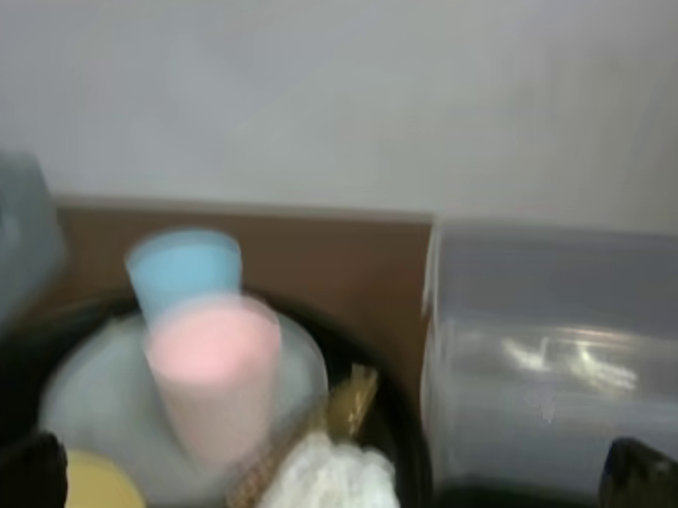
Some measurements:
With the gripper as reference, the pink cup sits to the left.
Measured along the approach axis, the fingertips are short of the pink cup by 22.7 cm.
